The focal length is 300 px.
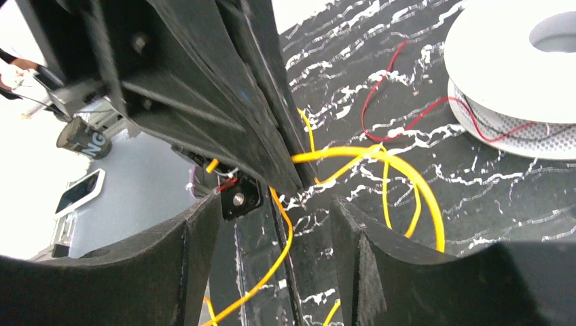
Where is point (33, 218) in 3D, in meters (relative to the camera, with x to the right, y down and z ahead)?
(-0.694, 0.142, 0.793)

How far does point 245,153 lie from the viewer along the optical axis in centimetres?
12.2

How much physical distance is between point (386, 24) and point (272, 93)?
1.486ft

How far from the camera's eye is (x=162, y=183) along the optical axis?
577mm

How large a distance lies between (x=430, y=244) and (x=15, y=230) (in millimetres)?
1050

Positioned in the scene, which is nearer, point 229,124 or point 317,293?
point 229,124

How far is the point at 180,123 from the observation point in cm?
12.7

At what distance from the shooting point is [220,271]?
413 mm

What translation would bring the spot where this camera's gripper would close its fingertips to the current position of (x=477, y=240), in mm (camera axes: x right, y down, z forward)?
(191, 55, 134)

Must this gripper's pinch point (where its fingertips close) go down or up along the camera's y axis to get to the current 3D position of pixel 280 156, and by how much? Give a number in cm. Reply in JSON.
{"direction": "up", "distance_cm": 2.1}

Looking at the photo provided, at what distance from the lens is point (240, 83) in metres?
0.096

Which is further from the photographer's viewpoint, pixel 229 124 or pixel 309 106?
pixel 309 106

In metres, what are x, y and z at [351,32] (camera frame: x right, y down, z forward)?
(0.109, -0.232, 0.509)

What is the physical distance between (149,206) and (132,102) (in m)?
0.504

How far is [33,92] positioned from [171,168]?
913 mm

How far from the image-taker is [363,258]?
0.082 metres

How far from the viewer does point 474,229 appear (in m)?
0.288

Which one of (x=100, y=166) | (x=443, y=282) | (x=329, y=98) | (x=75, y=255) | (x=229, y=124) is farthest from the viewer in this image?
(x=100, y=166)

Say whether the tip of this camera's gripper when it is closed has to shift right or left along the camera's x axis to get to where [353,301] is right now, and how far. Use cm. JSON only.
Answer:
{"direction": "right", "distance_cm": 2.9}

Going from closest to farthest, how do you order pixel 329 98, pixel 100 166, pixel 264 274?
pixel 264 274, pixel 329 98, pixel 100 166

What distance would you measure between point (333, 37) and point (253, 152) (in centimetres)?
47.2

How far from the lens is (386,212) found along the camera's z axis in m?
0.338

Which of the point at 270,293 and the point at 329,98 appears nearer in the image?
the point at 270,293

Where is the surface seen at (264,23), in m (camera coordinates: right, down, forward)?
(-0.008, -0.049, 0.100)

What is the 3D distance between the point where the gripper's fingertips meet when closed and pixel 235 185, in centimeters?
33.0

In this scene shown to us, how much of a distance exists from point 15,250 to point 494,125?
106.7cm

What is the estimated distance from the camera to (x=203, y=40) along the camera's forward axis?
8.5 centimetres
